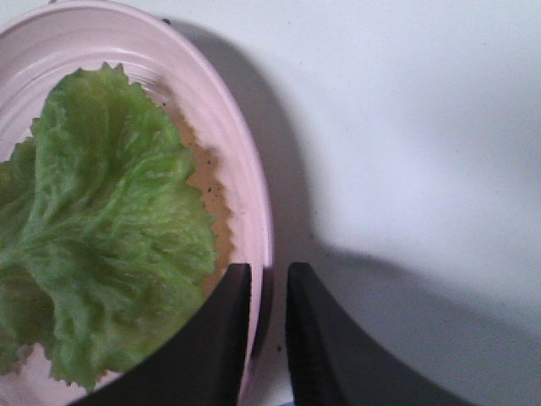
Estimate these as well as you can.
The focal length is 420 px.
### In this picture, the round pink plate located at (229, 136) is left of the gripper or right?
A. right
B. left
B

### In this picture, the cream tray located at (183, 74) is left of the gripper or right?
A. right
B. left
B

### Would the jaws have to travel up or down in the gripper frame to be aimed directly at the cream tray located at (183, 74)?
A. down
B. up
B

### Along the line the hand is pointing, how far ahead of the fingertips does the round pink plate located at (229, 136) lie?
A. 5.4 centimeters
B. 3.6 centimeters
A

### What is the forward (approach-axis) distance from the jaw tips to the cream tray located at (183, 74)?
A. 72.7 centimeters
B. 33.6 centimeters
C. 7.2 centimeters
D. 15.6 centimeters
C

